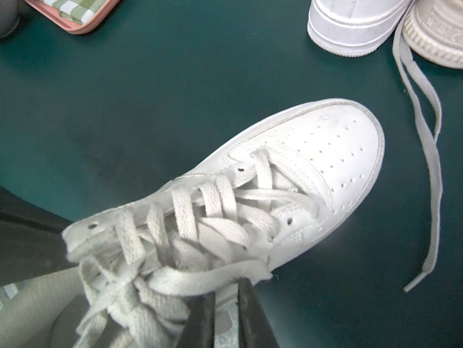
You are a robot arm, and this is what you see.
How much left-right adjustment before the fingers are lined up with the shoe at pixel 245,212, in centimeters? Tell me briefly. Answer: Something like 1.3cm to the right.
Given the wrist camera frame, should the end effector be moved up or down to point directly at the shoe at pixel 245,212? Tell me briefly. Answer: Should be up.
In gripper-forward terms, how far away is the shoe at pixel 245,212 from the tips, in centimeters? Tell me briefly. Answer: 2.5cm or so.
